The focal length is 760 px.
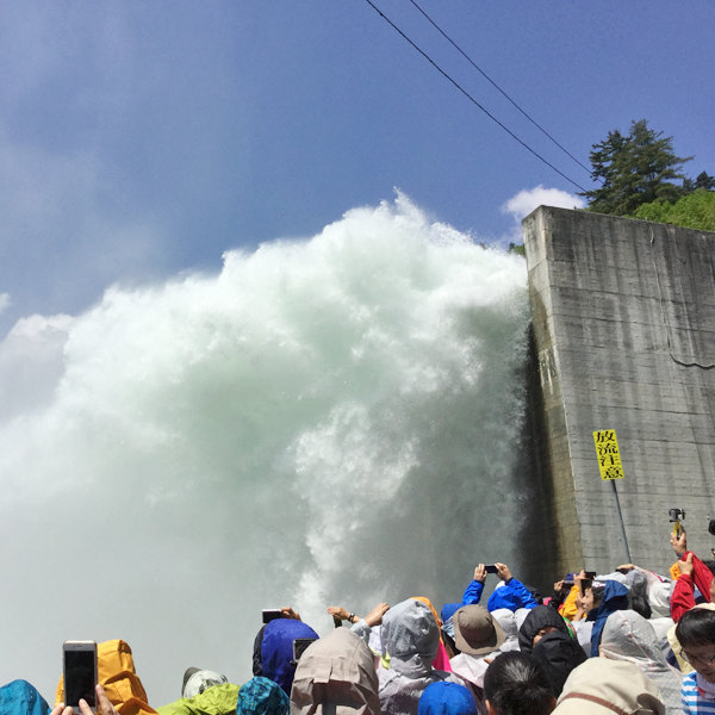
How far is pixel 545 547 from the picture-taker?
1453 centimetres

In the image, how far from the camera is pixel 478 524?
49.4 feet

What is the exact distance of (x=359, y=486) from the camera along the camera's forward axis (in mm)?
14445

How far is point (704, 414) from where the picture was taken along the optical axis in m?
15.8

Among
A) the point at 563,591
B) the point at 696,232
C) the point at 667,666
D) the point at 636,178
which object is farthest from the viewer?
the point at 636,178

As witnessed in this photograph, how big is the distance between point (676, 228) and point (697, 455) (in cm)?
502

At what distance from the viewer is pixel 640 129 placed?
49562 mm

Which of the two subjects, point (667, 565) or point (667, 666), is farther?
point (667, 565)

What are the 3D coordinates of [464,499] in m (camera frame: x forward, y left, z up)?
(15.12, -2.12, -2.83)

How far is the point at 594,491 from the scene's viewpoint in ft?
46.1

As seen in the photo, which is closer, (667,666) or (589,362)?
(667,666)

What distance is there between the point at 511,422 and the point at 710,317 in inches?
204

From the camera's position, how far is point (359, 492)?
47.3ft

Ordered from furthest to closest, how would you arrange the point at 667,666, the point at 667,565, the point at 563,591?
the point at 667,565 → the point at 563,591 → the point at 667,666

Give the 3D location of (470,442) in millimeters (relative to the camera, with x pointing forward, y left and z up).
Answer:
(15445, -2287, -1730)

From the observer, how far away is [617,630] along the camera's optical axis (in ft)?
13.1

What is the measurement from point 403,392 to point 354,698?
11.8 meters

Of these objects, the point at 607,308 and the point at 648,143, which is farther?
the point at 648,143

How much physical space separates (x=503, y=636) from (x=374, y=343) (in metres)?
10.8

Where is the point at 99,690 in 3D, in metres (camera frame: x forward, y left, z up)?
(3.15, 1.07, -1.38)

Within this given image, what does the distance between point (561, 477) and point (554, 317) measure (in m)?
3.14

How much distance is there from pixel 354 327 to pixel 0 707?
40.2 ft

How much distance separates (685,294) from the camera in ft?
53.9
